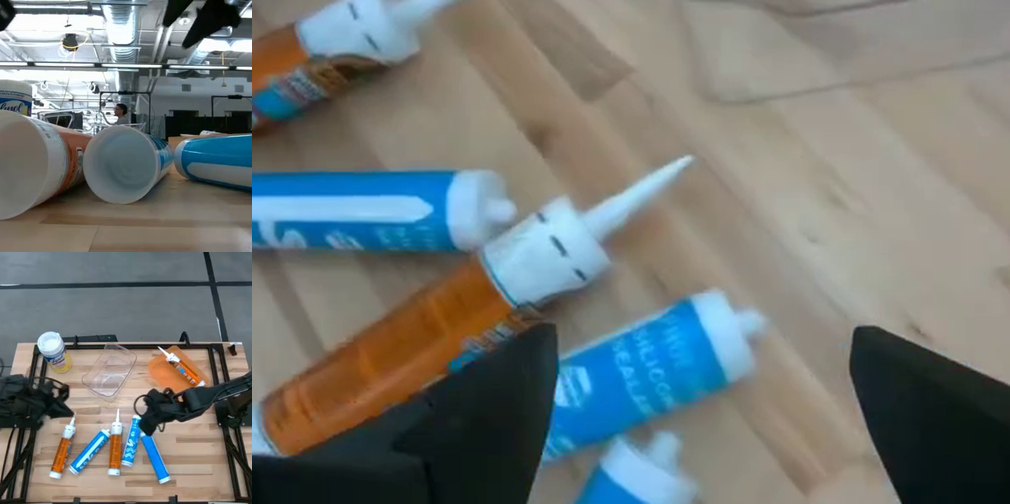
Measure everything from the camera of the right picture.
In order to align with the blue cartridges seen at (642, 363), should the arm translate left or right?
left
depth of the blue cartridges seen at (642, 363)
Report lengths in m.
0.263
